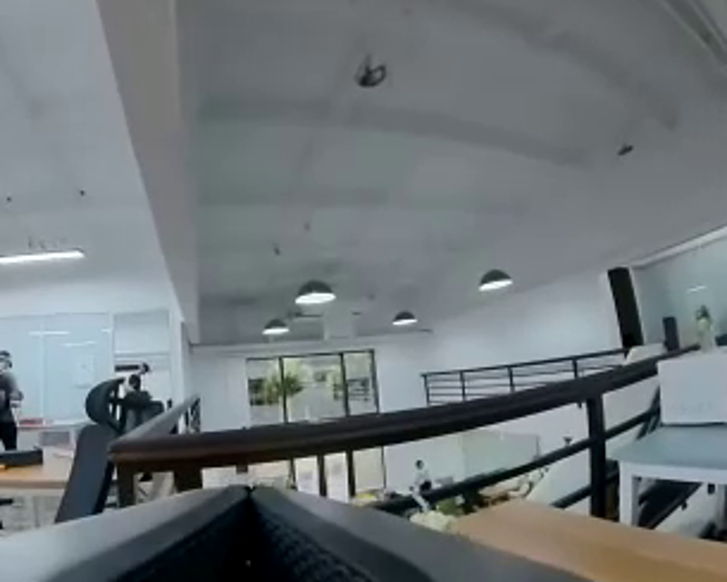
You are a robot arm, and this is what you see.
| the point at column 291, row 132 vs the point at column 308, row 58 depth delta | 88 cm |
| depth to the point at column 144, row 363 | 461 cm |
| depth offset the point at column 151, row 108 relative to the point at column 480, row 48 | -189 cm |
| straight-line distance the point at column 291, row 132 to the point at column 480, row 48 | 201 cm |
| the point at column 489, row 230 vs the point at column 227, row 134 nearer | the point at column 227, row 134 |
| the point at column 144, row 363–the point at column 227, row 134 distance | 352 cm |
